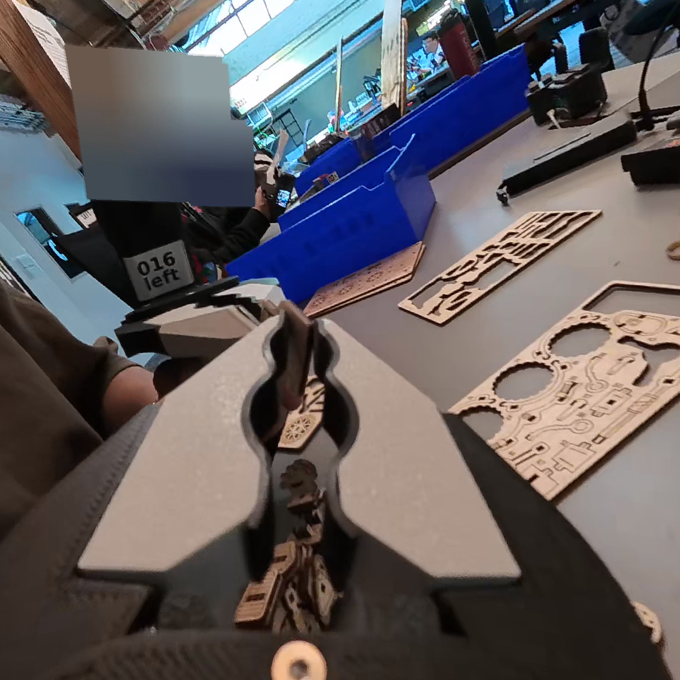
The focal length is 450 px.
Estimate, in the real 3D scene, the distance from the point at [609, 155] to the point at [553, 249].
Best guess: 7.4 inches.
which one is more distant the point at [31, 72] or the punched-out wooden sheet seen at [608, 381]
Probably the point at [31, 72].
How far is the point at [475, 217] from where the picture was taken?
Maybe 22.5 inches.
